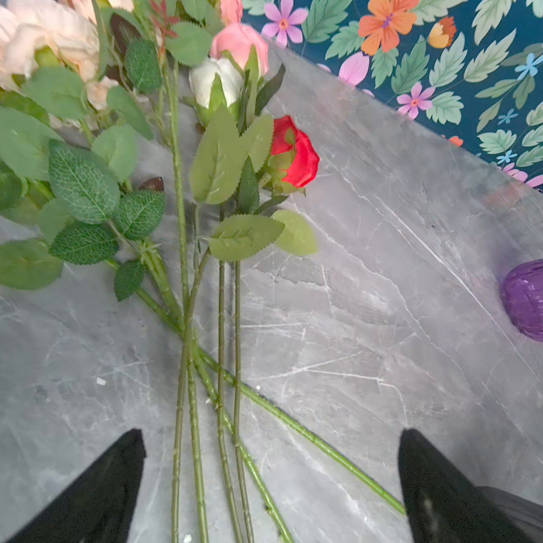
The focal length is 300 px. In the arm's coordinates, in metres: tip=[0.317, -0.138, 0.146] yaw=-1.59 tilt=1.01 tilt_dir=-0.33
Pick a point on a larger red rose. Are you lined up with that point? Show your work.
Larger red rose: pixel (305, 164)
Where the gripper would land, going straight down: (193, 441)
Gap right in the image ≈ 0.068 m
Gap up in the image ≈ 0.214 m
Image right, in the arm's axes = (cos(yaw), sin(yaw)) = (cos(-1.59), sin(-1.59)) = (-0.019, -1.000)
Image up, in the arm's axes = (-sin(yaw), cos(yaw)) = (1.000, -0.019)
Move = gap right · image right + gap up · image up = 0.068 · (-0.019, -1.000) + 0.214 · (1.000, -0.019) = (0.213, -0.072) m
New position = tip + move = (0.317, -0.138) + (0.213, -0.072) = (0.530, -0.210) m
Distance to move = √(0.213² + (-0.072)²) = 0.225 m
Lined up (within 0.02 m)? 0.225 ≥ 0.02, so no
